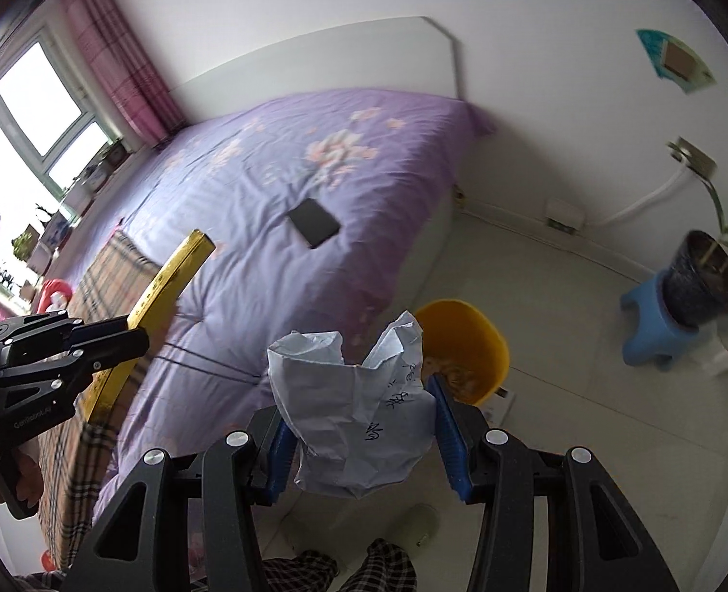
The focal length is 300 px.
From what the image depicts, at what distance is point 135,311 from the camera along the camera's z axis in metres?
0.145

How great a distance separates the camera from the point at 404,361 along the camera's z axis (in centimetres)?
9.8

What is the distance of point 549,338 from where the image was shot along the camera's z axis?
80.8 centimetres

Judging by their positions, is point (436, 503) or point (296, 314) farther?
point (436, 503)

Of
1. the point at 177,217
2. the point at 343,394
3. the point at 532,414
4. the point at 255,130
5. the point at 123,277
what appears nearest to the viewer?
the point at 343,394

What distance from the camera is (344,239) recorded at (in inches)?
21.48

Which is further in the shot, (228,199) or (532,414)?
(228,199)

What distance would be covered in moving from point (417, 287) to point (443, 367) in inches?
14.05

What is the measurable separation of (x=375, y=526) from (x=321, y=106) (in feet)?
4.462

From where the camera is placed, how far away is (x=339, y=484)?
0.086m

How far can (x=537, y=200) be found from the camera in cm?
86.8

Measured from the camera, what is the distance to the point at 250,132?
102.1 centimetres

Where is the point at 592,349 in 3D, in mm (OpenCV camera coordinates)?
(737, 165, 743)

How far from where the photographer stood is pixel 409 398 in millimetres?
88

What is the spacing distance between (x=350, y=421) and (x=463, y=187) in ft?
3.637

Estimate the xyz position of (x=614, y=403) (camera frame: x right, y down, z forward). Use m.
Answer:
(0.779, 0.325, 0.633)

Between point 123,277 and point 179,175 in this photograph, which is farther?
point 179,175

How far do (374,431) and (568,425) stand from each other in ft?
2.922

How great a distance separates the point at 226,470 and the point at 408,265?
806 millimetres

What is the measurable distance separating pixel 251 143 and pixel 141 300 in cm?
103.8

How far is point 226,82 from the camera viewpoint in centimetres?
109.3

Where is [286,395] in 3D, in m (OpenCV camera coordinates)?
(-0.022, 0.028, 0.079)

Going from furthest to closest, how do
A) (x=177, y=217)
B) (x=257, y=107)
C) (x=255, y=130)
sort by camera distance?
(x=257, y=107), (x=255, y=130), (x=177, y=217)
